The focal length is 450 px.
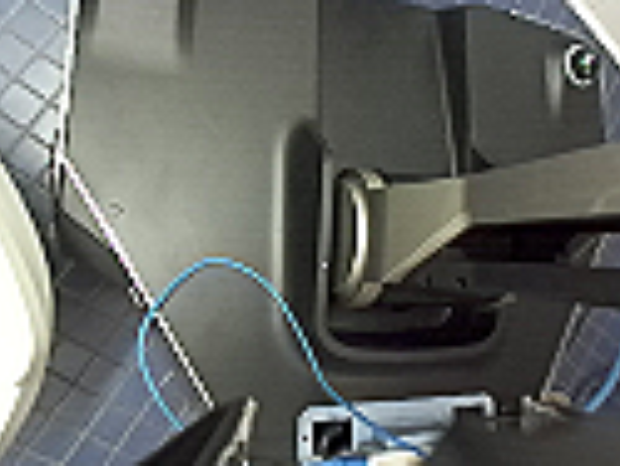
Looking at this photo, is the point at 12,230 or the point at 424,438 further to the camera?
the point at 424,438

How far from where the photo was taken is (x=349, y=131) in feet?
1.681

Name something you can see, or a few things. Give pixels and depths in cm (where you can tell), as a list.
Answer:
- ringed socket (359, 235): 36.3 cm
- grey jointed bar (572, 190)
- thin blue cable (210, 260)

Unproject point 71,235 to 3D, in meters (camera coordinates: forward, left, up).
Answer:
(0.395, 0.213, -0.002)

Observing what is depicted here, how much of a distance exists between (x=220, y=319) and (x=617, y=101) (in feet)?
3.495

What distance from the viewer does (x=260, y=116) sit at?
44.4cm

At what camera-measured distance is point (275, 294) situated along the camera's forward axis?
1.339 feet

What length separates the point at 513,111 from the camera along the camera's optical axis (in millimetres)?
571

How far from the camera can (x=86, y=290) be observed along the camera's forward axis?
0.651 metres

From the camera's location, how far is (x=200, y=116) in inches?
16.65

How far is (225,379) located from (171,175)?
0.188 metres

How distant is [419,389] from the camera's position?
44.8 cm

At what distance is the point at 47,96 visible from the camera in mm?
648

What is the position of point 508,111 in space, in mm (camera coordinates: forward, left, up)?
(567, -253, 155)

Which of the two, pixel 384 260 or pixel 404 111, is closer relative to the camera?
pixel 384 260

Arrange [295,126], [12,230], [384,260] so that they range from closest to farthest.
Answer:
[12,230]
[384,260]
[295,126]

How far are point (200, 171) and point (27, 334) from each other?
210mm

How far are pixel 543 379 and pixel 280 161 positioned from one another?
1.266 ft
